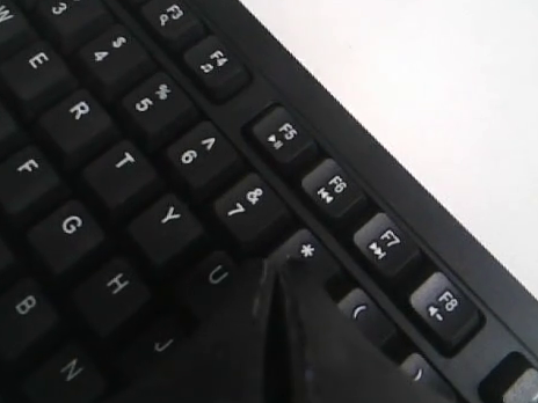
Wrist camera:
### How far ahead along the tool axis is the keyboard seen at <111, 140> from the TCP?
Around 0.041 meters to go.

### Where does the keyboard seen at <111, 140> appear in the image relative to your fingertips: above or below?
In the image, the keyboard seen at <111, 140> is above the fingertips.

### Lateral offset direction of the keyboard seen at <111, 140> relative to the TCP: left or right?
For the keyboard seen at <111, 140>, it's left.

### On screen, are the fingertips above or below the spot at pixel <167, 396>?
The fingertips appear above the spot at pixel <167, 396> in the picture.

